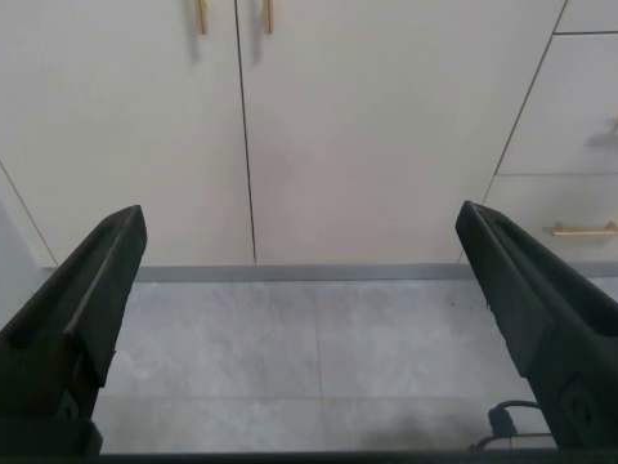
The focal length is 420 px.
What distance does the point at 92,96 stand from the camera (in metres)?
0.573

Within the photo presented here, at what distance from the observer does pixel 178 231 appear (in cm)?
77.6

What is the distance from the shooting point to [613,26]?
0.582 m

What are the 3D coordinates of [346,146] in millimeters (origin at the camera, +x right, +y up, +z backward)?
(60, 137, -674)

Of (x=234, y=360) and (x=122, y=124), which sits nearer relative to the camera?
(x=122, y=124)

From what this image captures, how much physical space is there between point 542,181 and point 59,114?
2.655 ft

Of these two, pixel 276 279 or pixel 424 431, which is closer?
pixel 424 431

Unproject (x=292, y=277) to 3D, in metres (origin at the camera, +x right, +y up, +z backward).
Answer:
(-0.039, -0.107, -0.975)

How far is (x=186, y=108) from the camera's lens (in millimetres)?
604

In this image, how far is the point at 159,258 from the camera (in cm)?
82.3

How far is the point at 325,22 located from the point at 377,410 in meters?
0.657

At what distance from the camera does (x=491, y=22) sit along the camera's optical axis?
558 millimetres

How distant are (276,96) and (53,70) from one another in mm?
311

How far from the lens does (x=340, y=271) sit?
0.974 m

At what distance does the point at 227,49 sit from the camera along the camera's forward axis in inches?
21.67

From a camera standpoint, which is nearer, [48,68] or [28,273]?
[48,68]

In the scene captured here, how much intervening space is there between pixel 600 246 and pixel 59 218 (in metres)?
1.093

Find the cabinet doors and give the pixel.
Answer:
(252, 126)
